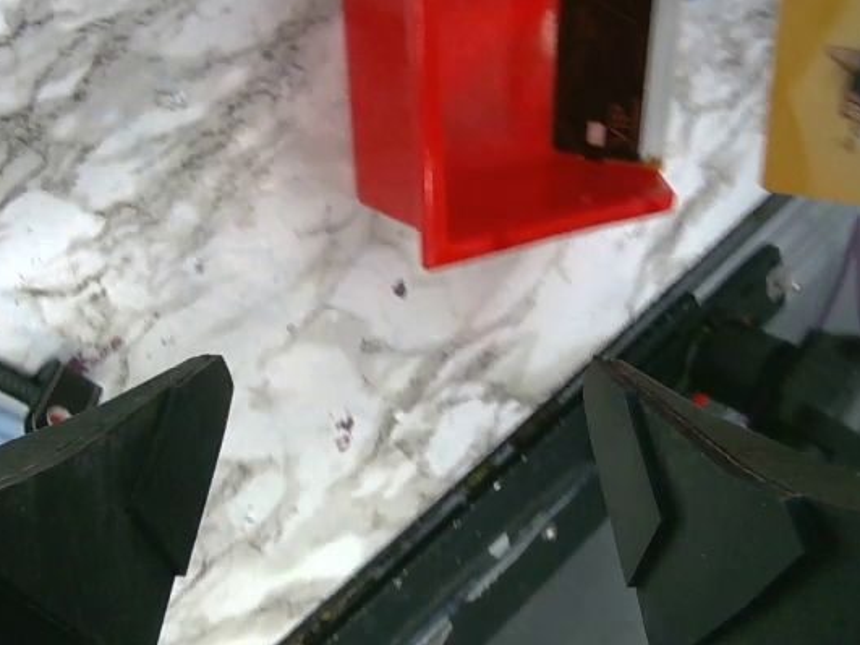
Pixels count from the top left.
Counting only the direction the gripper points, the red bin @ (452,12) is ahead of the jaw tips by 20.9 cm.
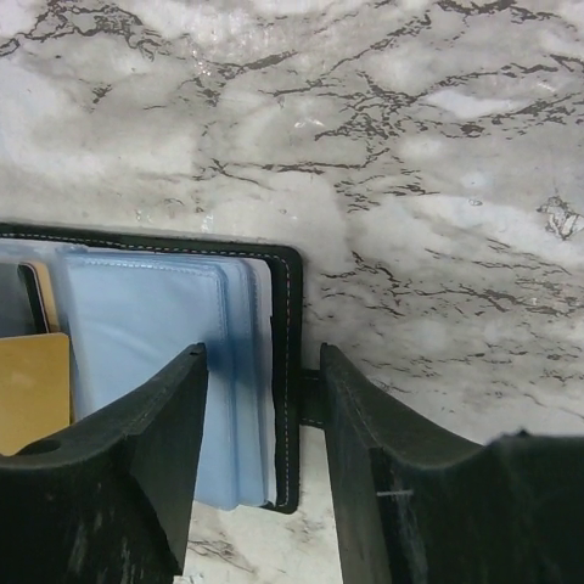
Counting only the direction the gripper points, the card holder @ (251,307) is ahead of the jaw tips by 1.0 cm.
